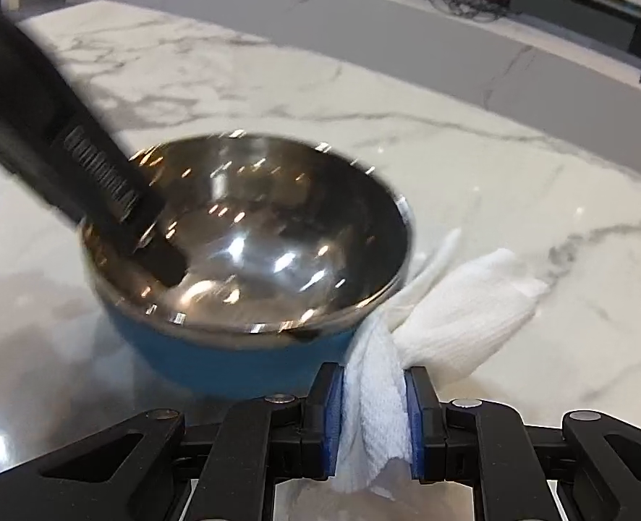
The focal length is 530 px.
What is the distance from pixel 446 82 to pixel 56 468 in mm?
1511

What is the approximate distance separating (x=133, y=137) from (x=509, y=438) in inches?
14.75

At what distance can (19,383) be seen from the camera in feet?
0.68

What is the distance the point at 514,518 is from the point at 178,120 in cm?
41.0

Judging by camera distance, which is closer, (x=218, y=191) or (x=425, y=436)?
(x=425, y=436)

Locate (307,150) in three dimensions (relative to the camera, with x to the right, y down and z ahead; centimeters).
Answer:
(-0.6, -4.7, 22.9)

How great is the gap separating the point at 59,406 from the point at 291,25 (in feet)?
5.33

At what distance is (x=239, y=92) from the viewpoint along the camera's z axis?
18.66 inches

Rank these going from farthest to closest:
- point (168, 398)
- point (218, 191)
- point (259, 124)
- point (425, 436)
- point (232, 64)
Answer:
point (232, 64) → point (259, 124) → point (218, 191) → point (168, 398) → point (425, 436)

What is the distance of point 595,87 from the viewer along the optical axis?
1208mm

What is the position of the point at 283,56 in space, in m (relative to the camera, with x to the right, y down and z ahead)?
(-0.044, -0.225, 0.571)

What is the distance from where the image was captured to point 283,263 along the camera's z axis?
0.732ft

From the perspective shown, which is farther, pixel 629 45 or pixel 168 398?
pixel 629 45

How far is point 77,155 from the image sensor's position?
0.396ft

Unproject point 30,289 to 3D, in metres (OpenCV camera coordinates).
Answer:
(-0.151, 0.015, 0.253)

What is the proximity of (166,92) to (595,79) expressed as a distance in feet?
3.80

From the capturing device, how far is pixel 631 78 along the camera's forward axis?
120.1cm

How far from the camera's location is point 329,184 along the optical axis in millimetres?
222

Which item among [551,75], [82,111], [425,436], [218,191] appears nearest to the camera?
[425,436]

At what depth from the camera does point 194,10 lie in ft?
5.92

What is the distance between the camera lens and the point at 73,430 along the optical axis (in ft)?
0.64

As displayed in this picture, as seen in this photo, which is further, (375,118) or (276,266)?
(375,118)

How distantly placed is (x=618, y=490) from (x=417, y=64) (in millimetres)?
1530
